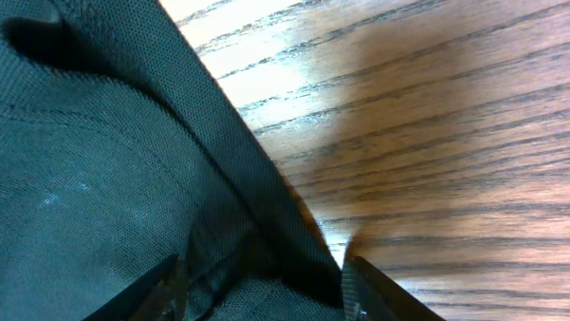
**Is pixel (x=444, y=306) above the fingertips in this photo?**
no

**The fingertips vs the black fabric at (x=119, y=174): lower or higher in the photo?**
lower

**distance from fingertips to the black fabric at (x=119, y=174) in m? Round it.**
0.06

